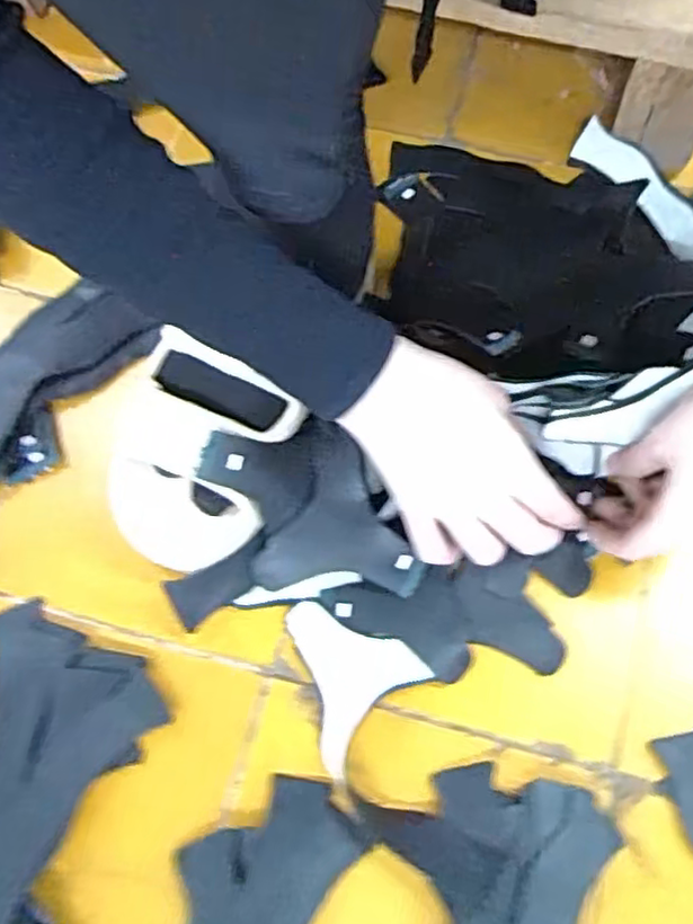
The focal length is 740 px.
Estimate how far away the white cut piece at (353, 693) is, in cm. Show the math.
Edge pixels: (298, 603), (397, 689)
Actual size ≈ 7.4 cm
Apparent size = √((397 − 298)² + (689 − 603)²) = 131 px
Depth = focal length × actual size ÷ apparent size = 740 × 7.4 ÷ 131 = 41.8 cm
